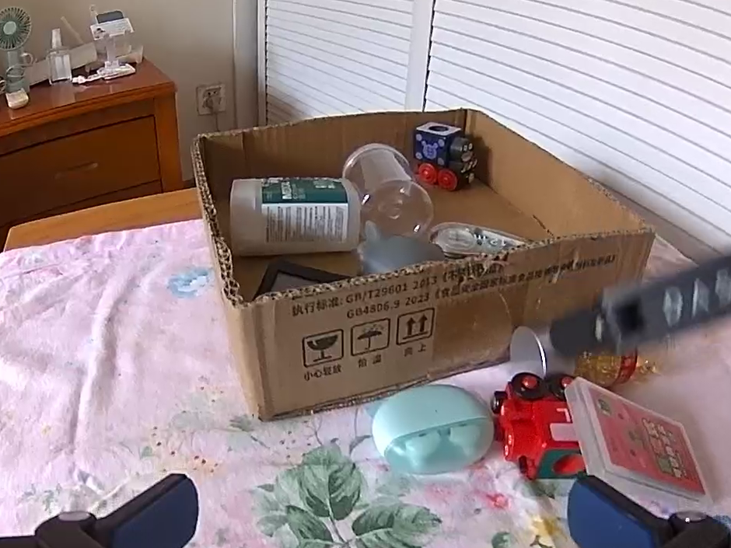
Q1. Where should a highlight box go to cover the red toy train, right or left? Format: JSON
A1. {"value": "right"}

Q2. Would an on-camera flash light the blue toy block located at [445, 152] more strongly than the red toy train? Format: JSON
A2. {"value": "no"}

